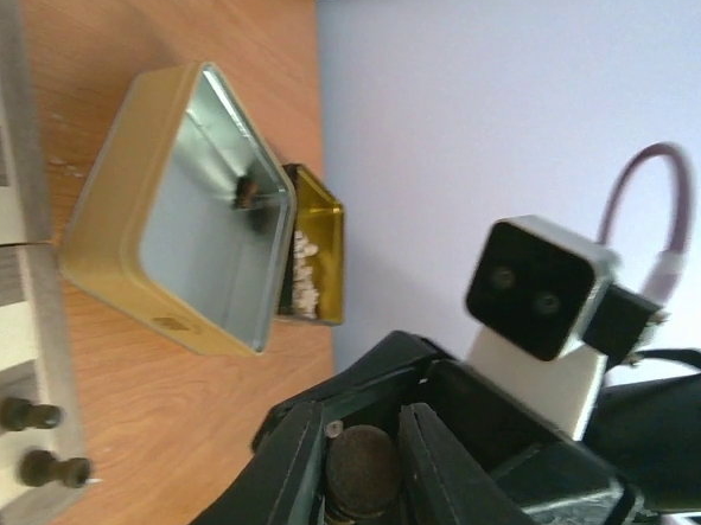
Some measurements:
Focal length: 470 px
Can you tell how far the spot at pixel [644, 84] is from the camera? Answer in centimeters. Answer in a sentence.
The spot at pixel [644, 84] appears at a camera distance of 67.6 centimeters.
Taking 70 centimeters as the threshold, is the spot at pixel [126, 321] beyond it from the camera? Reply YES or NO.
NO
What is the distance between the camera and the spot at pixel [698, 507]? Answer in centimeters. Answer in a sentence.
The depth of the spot at pixel [698, 507] is 18.6 centimeters.
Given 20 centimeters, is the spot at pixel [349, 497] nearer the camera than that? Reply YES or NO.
YES
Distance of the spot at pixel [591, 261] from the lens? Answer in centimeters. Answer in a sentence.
From where the picture was taken, the spot at pixel [591, 261] is about 14.6 centimeters away.
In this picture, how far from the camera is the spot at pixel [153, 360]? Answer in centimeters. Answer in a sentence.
Relative to the camera, the spot at pixel [153, 360] sits at a depth of 35.6 centimeters.
